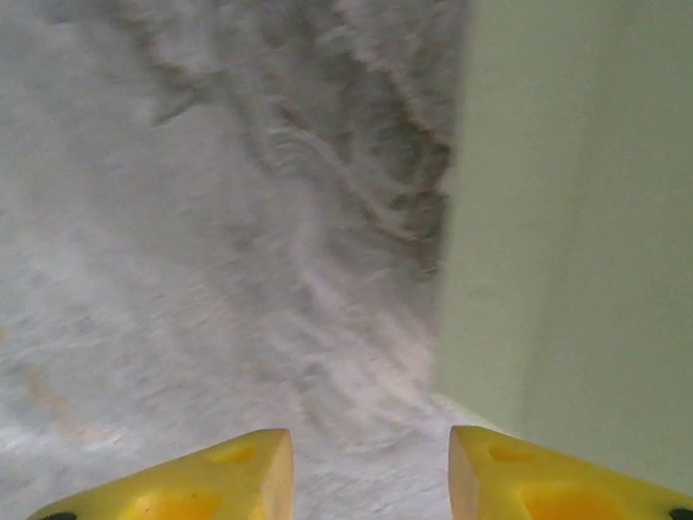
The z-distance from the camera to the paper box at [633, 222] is 12.2 centimeters.
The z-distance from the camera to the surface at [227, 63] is 14.8 centimeters.
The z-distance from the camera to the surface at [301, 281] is 19.0 centimeters.
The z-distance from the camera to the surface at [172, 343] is 16.2 centimeters.
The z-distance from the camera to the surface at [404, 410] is 26.1 centimeters.
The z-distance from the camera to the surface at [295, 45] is 16.2 centimeters.
